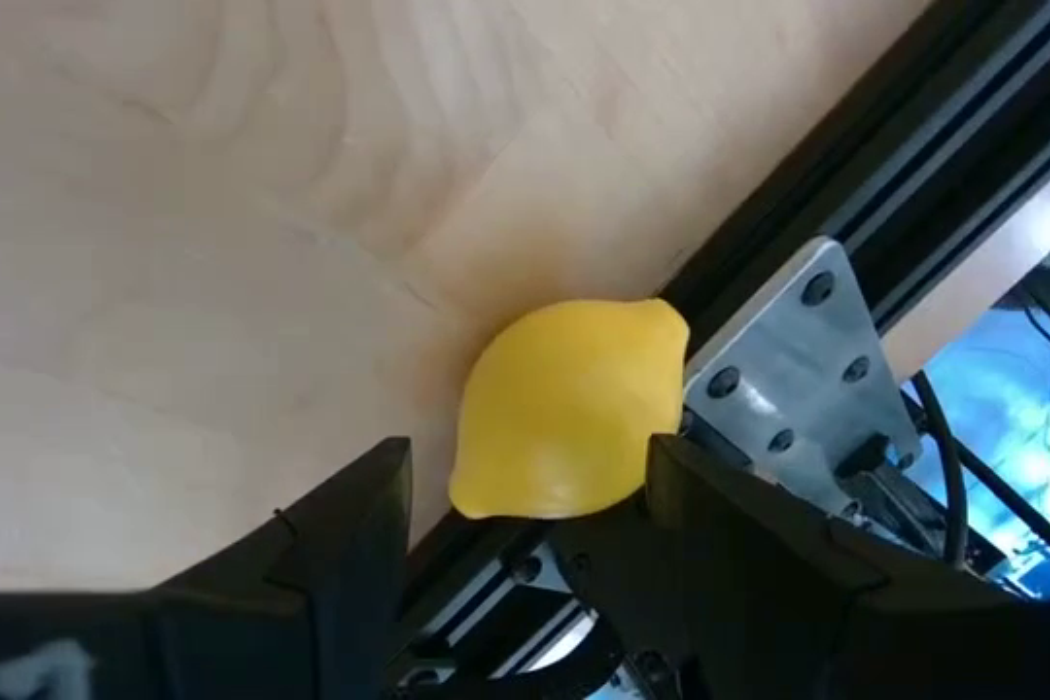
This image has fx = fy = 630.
Input: I'm curious how wide the yellow fruit at (570, 399) is. I need it in millimetres. No need to be exact. Answer in JSON.
Output: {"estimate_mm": 47}
Input: I'm trying to tell which is farther from the camera, the metal bracket at (790, 387) or the yellow fruit at (570, 399). Answer in JSON.
Output: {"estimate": "metal bracket"}
